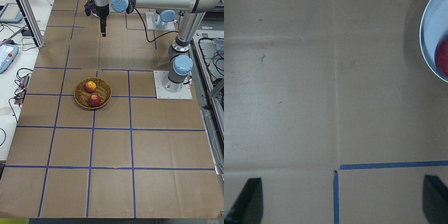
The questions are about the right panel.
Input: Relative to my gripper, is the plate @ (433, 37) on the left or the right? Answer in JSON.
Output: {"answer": "right"}
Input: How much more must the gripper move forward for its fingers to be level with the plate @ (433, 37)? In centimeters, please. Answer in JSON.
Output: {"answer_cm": 28.1}
